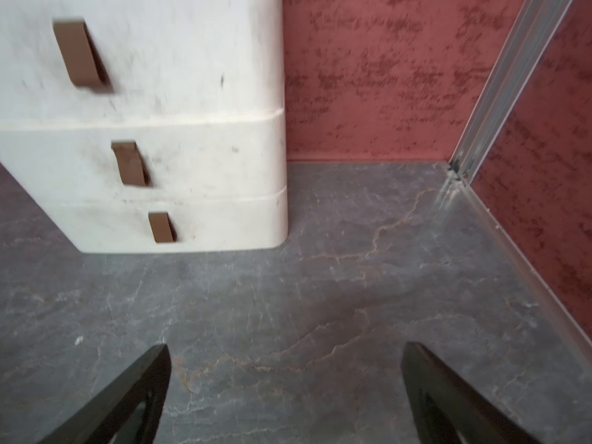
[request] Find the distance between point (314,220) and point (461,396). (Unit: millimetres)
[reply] 273 millimetres
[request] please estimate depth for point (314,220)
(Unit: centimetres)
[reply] 33.8 centimetres
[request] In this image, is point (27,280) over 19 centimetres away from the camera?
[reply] Yep
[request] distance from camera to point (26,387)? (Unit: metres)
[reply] 0.201 metres
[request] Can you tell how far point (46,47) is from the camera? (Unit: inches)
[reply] 6.1 inches
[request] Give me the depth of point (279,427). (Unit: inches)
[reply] 7.5 inches
